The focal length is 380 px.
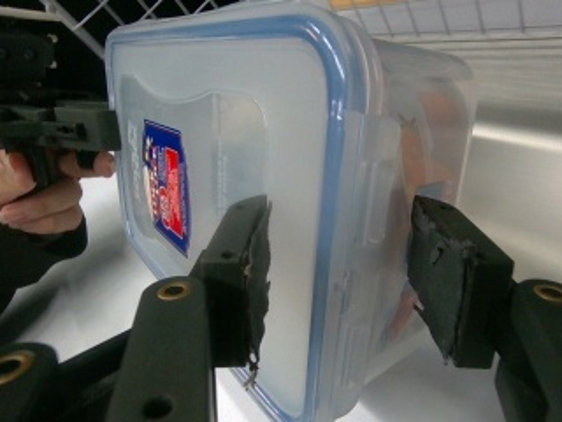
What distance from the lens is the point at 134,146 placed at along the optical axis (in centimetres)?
21.9

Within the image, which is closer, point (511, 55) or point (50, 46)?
point (511, 55)

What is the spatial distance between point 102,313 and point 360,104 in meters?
0.316

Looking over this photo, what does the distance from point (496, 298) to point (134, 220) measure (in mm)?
216

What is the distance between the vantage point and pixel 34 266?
34.1 centimetres

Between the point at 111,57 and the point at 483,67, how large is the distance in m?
0.222

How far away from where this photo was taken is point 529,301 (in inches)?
2.44

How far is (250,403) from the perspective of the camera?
0.653 ft

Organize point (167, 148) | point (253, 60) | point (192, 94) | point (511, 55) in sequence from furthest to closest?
point (511, 55) > point (167, 148) > point (192, 94) > point (253, 60)

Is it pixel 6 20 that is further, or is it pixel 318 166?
pixel 6 20

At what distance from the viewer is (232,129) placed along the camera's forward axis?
0.381 feet

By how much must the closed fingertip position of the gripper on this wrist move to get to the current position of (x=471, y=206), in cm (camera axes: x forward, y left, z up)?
(6.9, -7.8, 0.9)

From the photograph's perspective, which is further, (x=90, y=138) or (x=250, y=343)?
(x=90, y=138)

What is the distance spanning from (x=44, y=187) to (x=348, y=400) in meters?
0.272

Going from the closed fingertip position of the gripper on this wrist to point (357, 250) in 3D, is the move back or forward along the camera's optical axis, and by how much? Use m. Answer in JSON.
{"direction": "back", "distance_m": 0.026}

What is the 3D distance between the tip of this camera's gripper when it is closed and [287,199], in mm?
25

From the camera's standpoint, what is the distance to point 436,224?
8.5cm

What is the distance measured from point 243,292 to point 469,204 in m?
0.150

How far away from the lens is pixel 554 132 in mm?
178

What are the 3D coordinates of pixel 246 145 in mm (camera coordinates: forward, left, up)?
(108, 9, 18)

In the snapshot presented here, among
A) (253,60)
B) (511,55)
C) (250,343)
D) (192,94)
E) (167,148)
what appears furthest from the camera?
(511,55)

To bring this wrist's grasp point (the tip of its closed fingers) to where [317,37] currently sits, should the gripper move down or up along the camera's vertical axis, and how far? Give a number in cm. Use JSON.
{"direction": "up", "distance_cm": 4.2}

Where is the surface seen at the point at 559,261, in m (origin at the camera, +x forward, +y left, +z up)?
(0.145, -0.111, -0.020)

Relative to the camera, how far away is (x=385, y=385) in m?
0.166

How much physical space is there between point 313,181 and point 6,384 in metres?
0.061

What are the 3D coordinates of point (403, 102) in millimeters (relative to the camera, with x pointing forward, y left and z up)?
(94, -31, 27)

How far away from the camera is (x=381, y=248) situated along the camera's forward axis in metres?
0.092
